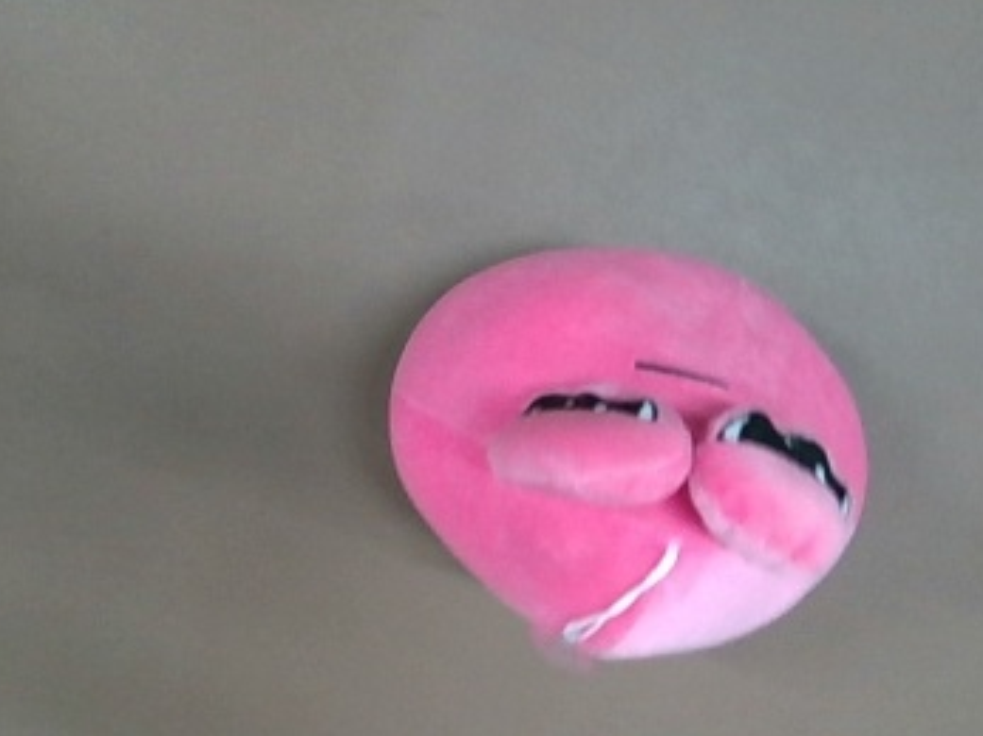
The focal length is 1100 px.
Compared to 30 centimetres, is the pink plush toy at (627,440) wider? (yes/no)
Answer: no
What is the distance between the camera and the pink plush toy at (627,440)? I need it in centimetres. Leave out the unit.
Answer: 33.0
